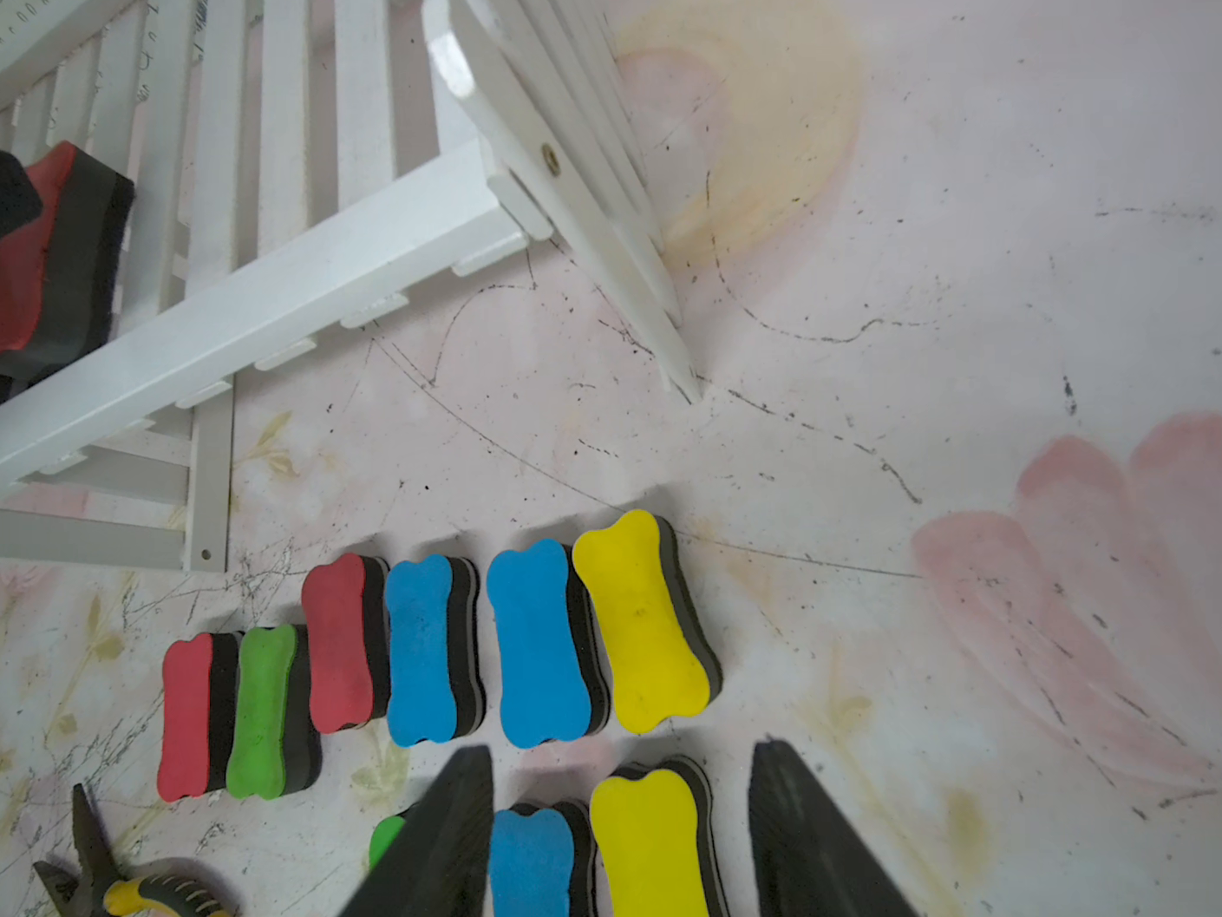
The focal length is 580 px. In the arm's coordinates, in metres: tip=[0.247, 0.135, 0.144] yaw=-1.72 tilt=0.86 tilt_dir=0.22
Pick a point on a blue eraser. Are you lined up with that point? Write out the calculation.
Blue eraser: at (532, 887)
Where the gripper would land, going straight down: (757, 709)
Offset right in the picture ≈ -0.080 m
Offset up in the picture ≈ -0.058 m
Picture right, in the arm's axes = (cos(yaw), sin(yaw)) = (cos(-1.72), sin(-1.72)) = (-0.149, -0.989)
Picture up, in the arm's axes = (-sin(yaw), cos(yaw)) = (0.989, -0.149)
Move = offset right · picture right + offset up · picture up = -0.080 · (-0.149, -0.989) + (-0.058) · (0.989, -0.149) = (-0.045, 0.088) m
New position = tip + move = (0.247, 0.135) + (-0.045, 0.088) = (0.202, 0.223) m
Distance to move = √((-0.045)² + 0.088²) = 0.099 m
Lined up (within 0.02 m)? 0.099 ≥ 0.02, so no
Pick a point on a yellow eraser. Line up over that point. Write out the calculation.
Yellow eraser: at (646, 870)
Where the gripper would land, going straight down: (757, 709)
Offset right in the picture ≈ -0.037 m
Offset up in the picture ≈ -0.047 m
Picture right, in the arm's axes = (cos(yaw), sin(yaw)) = (cos(-1.72), sin(-1.72)) = (-0.149, -0.989)
Picture up, in the arm's axes = (-sin(yaw), cos(yaw)) = (0.989, -0.149)
Move = offset right · picture right + offset up · picture up = -0.037 · (-0.149, -0.989) + (-0.047) · (0.989, -0.149) = (-0.041, 0.044) m
New position = tip + move = (0.247, 0.135) + (-0.041, 0.044) = (0.206, 0.179) m
Distance to move = √((-0.041)² + 0.044²) = 0.060 m
Lined up already (within 0.02 m)? 0.060 ≥ 0.02, so no
